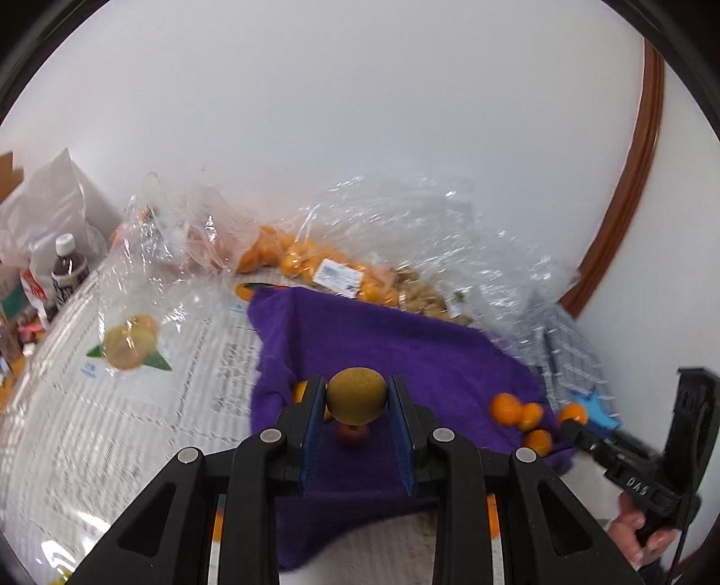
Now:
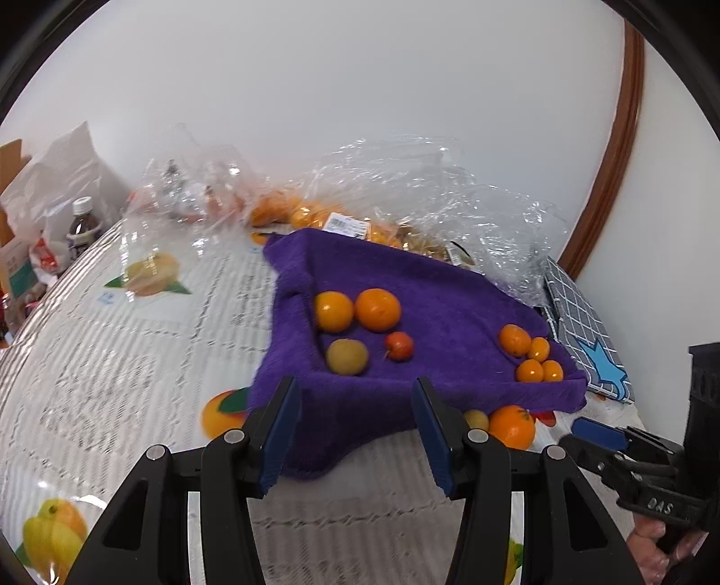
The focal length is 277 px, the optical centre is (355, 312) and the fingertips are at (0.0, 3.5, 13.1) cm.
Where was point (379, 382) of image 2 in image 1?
[351, 496]
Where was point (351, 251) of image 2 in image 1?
[340, 313]
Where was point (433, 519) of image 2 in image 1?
out of view
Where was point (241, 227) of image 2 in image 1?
[226, 277]
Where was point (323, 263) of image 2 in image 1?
[310, 329]
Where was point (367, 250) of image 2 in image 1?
[358, 312]
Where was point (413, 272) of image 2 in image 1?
[406, 331]
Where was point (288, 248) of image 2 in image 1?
[272, 314]
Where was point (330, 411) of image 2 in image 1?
[305, 518]
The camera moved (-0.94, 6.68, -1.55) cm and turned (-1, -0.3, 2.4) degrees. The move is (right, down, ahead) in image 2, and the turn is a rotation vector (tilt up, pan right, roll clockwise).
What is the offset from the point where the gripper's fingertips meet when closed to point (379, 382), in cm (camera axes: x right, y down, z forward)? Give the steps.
In image 1: (351, 496)
Lens distortion: too large to triangulate
Depth by eye ~ 15.5 cm
Right of the camera = (x - centre x) * depth / focal length = (379 - 355) * 15.5 / 277 = 1.3 cm
Down from the camera = (y - centre y) * depth / focal length = (382 - 312) * 15.5 / 277 = 3.9 cm
Offset = (right, down, depth) - fingertips = (1.3, 3.9, 15.5) - (0.0, 3.5, 13.1) = (1.3, 0.4, 2.4) cm
Between the fingers? no
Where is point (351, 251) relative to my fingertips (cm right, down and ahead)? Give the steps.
In image 1: (340, 313)
Lens distortion: small
Corrected for the turn = (340, 313) rotated by (1, 0.3, -2.4) degrees = (341, 309)
Shift in y = 309 - 251 = 58 px
Pixels from centre = 309 - 312 = -3 px
Depth = (focal length * move down - pixels from centre * move ahead) / shift = (277 * 6.68 - (-3) * (-1.55)) / 58 = (1850.36 - 4.65) / 58 = 1845.71 / 58 = 31.8 cm
Right of the camera ~ -0.6 cm
Down from the camera ~ -7.2 cm
Offset = (right, down, depth) - fingertips = (-0.6, -7.2, 31.8) - (0.0, 3.5, 13.1) = (-0.6, -10.7, 18.7) cm
Between the fingers? no
